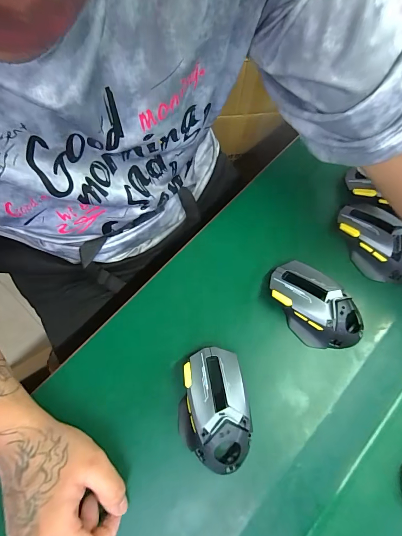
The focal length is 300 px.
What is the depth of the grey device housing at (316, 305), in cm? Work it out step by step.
Opposite edges: (292, 260), (343, 348)
Actual size ≈ 11.8 cm
Size in the image = √((343 - 292)² + (348 - 260)²) = 102 px
Depth = focal length · actual size / size in the image = 300 · 11.8 / 102 = 34.7 cm
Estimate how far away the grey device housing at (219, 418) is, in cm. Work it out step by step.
Opposite edges: (215, 346), (215, 473)
Actual size ≈ 13.1 cm
Size in the image = 473 - 346 = 127 px
Depth = focal length · actual size / size in the image = 300 · 13.1 / 127 = 30.9 cm
